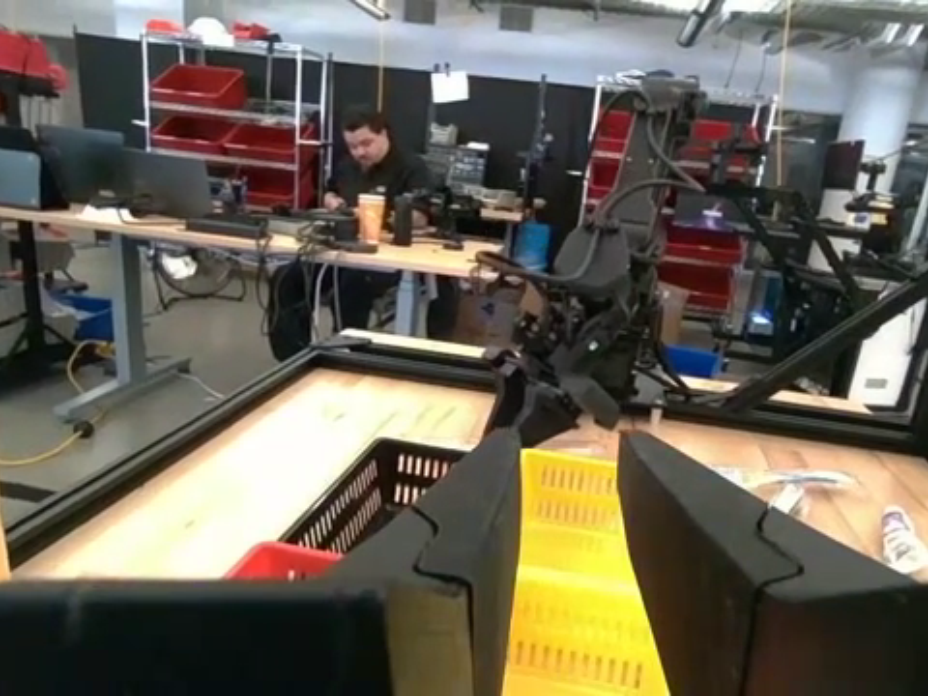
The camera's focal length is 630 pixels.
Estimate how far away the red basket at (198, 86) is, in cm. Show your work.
Real span ≈ 77.3 cm
Opposite edges: (153, 81), (244, 90)
Span in pixels = √((244 - 153)² + (90 - 81)²) = 91 px
Depth = focal length × real span / span in pixels = 630 × 77.3 / 91 = 535.2 cm
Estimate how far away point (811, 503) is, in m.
0.57
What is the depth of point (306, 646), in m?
0.04
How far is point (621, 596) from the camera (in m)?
0.33
